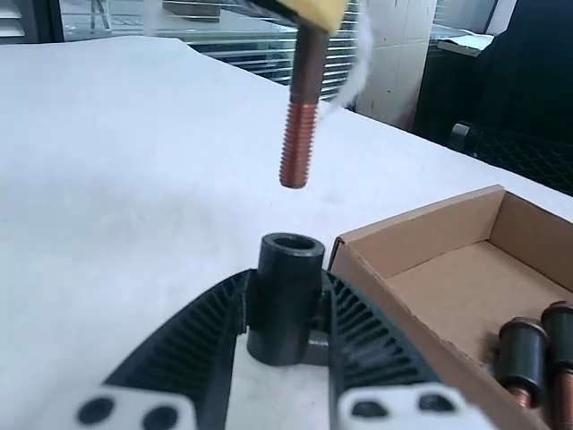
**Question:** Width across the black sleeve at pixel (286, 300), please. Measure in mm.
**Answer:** approximately 19 mm

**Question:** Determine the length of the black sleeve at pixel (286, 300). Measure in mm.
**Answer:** approximately 41 mm

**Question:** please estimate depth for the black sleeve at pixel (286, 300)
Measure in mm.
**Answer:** approximately 118 mm

